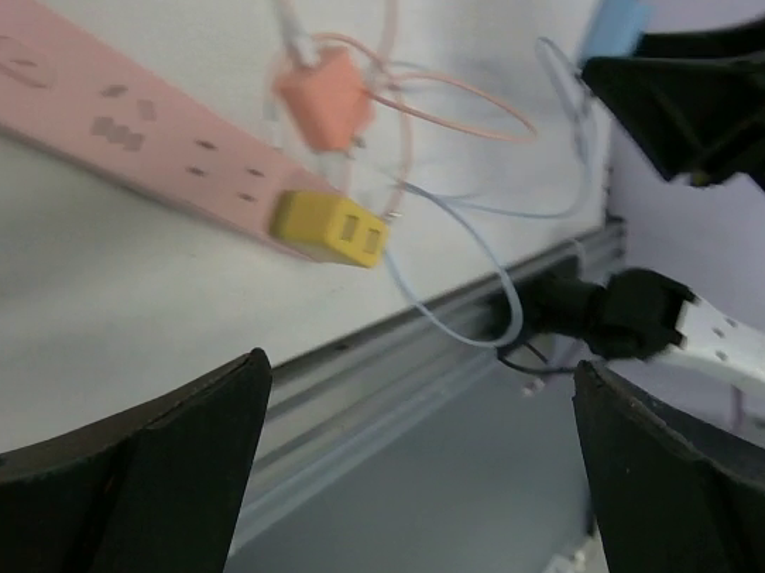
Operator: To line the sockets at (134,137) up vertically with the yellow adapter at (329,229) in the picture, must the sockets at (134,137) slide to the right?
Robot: yes
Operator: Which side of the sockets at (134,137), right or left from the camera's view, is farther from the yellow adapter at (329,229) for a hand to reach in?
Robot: left
